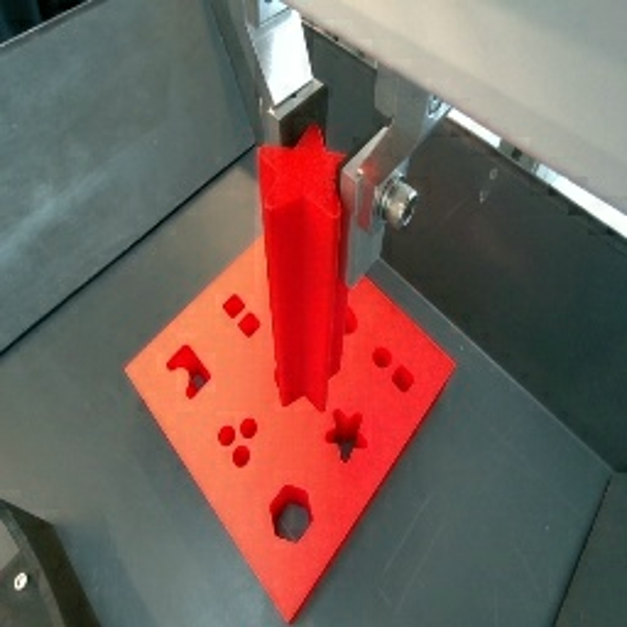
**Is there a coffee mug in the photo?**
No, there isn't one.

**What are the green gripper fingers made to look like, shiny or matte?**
They're not green; they're shiny silver metal.

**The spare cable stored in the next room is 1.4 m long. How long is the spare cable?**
1.4 m

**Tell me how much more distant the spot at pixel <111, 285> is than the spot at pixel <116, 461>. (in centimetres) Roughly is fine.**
~9 cm

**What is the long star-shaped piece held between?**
The metal gripper fingers.

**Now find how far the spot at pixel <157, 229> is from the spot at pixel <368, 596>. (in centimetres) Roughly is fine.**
~41 cm

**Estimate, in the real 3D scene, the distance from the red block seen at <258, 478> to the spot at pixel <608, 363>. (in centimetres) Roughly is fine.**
~32 cm

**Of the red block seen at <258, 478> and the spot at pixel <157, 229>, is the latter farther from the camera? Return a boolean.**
true

